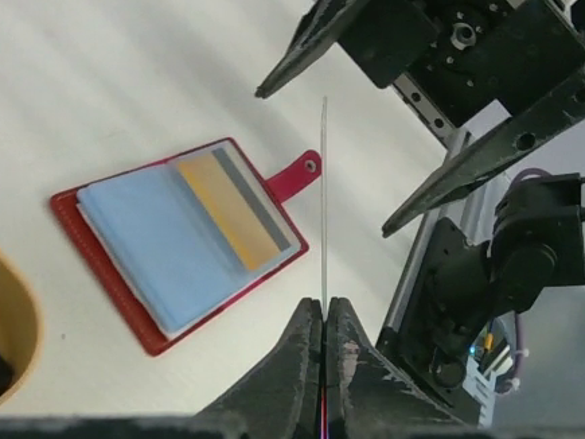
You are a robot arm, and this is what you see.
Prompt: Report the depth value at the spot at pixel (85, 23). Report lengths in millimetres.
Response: 409 millimetres

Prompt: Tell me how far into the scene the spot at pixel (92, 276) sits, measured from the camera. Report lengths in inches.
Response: 12.6 inches

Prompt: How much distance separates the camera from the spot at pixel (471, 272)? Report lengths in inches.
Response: 18.3 inches

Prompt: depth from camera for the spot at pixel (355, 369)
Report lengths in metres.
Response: 0.094 metres

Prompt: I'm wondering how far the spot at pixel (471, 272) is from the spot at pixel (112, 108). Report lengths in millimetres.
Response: 296 millimetres

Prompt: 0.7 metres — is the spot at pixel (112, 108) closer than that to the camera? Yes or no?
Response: yes

